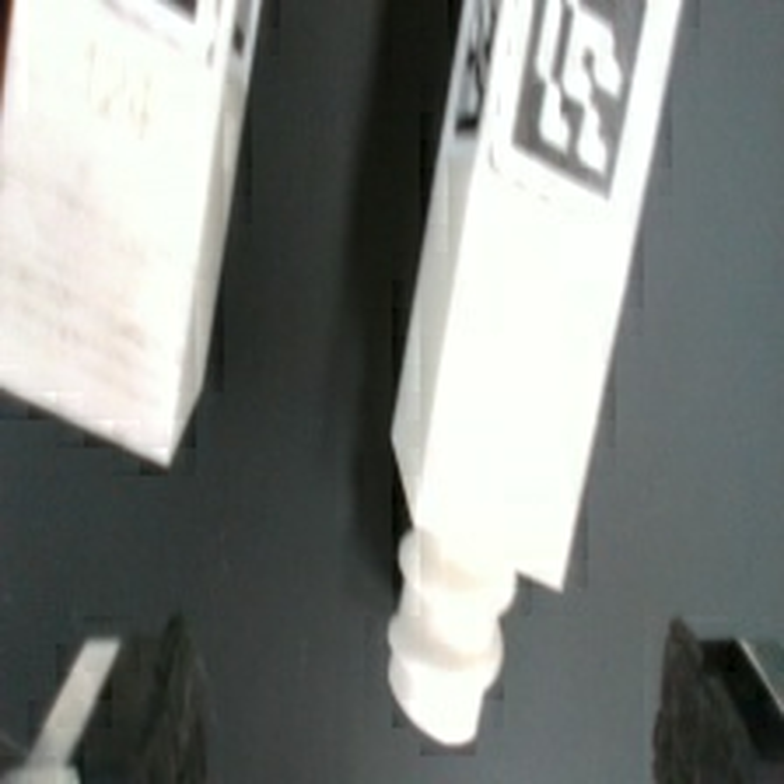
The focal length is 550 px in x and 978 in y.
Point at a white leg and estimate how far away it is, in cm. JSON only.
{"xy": [446, 635], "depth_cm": 11.2}
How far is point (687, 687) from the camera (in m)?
0.077
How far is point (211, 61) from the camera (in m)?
0.088
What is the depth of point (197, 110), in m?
0.088
